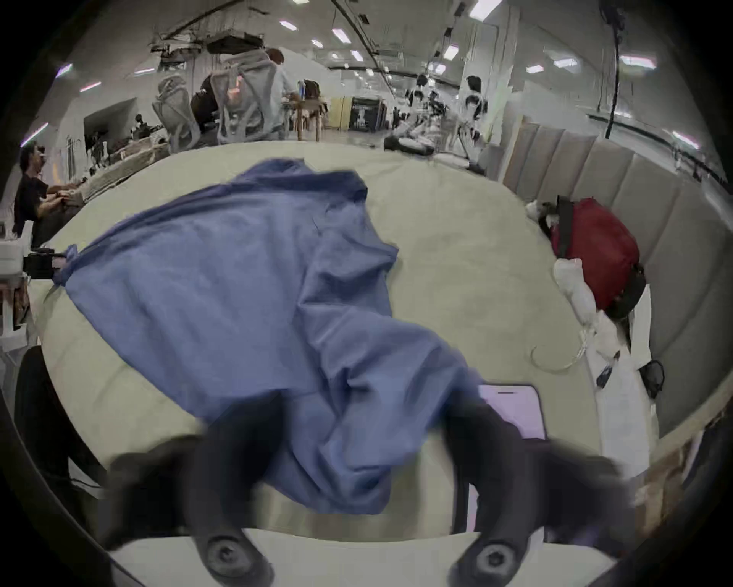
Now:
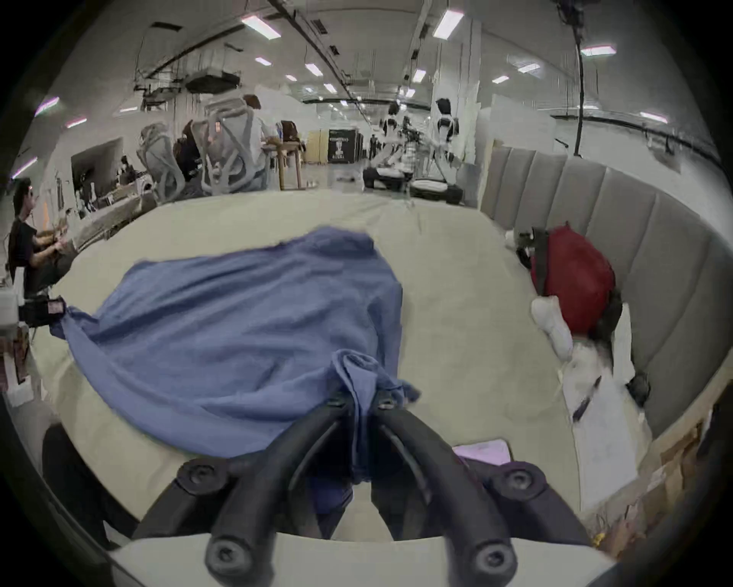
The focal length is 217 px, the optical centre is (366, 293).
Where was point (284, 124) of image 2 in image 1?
[307, 83]
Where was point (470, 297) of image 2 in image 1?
[491, 244]
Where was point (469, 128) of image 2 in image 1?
[498, 111]
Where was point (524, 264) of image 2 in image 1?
[545, 232]
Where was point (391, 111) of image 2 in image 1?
[418, 83]
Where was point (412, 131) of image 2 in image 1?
[439, 104]
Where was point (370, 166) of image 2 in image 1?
[392, 135]
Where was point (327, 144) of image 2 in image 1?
[350, 111]
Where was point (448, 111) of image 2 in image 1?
[478, 89]
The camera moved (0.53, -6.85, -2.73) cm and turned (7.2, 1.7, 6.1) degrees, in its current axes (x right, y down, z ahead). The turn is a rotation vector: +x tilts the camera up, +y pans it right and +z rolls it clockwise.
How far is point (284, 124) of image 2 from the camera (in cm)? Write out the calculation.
In image 1: (307, 83)
Lens distortion: too large to triangulate
Estimated depth ~ 154.1 cm
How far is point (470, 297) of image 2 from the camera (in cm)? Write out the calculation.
In image 1: (491, 244)
Lens distortion: too large to triangulate
Estimated depth ~ 36.1 cm
